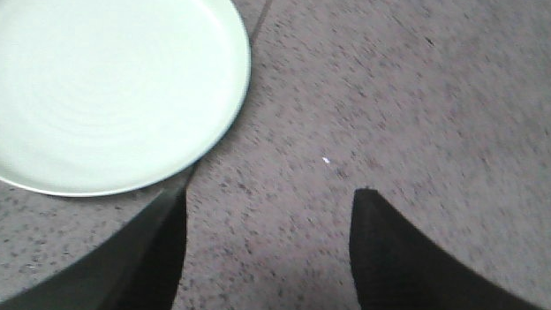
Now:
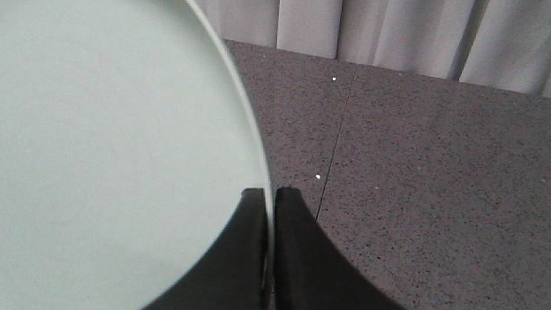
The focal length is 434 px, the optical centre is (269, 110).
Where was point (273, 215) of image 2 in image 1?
on the gripper
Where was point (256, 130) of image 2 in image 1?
moved
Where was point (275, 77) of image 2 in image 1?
out of view
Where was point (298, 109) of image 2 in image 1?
out of view
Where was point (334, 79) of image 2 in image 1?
out of view
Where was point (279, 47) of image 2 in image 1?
out of view
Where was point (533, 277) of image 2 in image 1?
[514, 2]
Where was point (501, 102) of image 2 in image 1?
out of view
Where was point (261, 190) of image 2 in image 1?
on the gripper
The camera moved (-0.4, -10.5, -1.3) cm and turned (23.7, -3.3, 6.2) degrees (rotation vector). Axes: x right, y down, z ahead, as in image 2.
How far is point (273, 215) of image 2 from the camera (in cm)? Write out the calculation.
Match in image 1: it moves with the camera, so can't triangulate
Depth ≈ 10.1 cm
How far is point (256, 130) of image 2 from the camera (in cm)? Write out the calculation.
Match in image 1: it moved, so can't triangulate
Depth ≈ 11.6 cm
